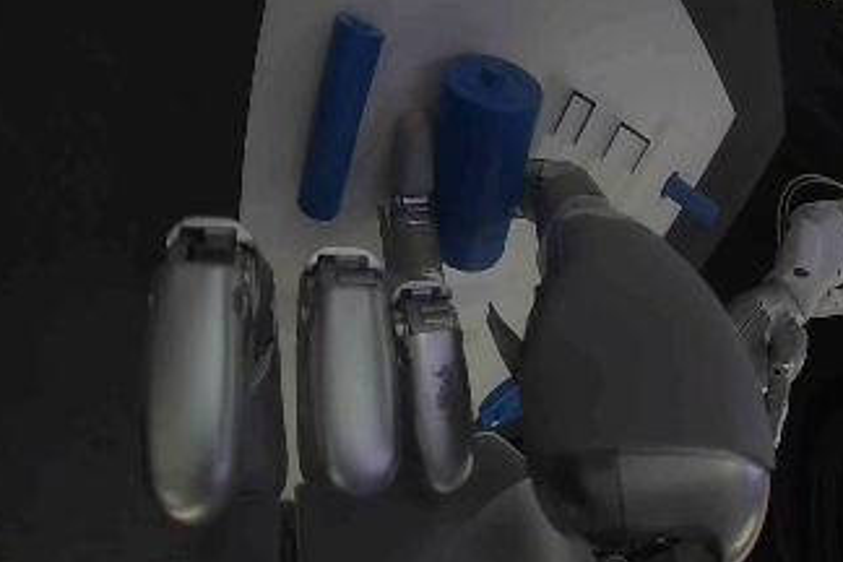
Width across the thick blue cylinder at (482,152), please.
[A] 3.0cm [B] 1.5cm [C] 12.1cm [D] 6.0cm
[A]
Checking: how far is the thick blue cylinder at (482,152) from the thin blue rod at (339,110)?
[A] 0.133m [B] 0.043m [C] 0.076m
[B]
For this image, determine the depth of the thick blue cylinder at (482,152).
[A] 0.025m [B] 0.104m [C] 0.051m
[B]
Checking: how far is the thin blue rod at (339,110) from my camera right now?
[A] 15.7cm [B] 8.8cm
[B]
